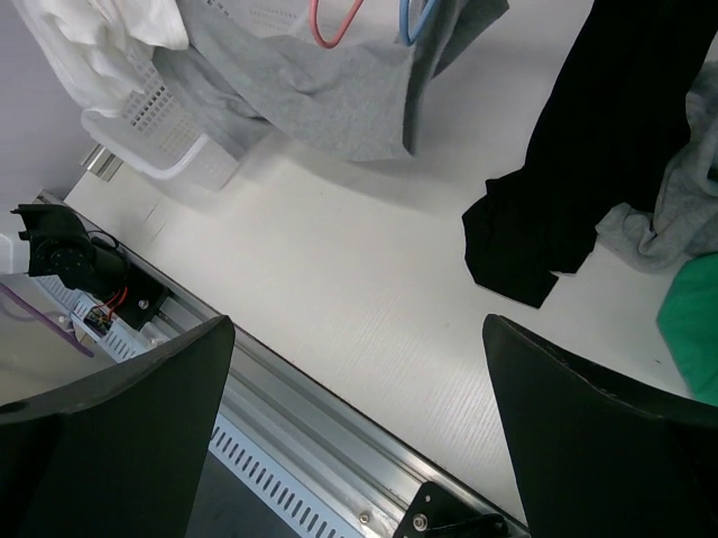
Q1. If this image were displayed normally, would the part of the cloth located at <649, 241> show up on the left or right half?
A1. right

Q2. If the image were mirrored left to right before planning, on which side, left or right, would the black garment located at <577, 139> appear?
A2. left

